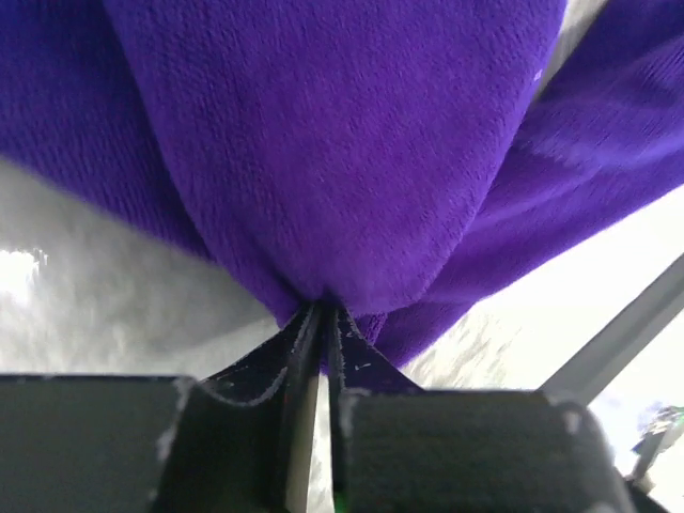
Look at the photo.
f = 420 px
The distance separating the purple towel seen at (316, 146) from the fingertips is 57 millimetres.
